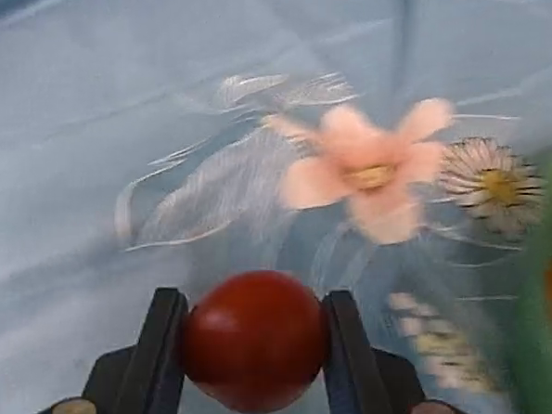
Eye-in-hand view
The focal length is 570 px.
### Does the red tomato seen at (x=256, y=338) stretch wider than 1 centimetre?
Yes

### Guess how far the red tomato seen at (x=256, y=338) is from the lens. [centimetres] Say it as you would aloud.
Ten centimetres

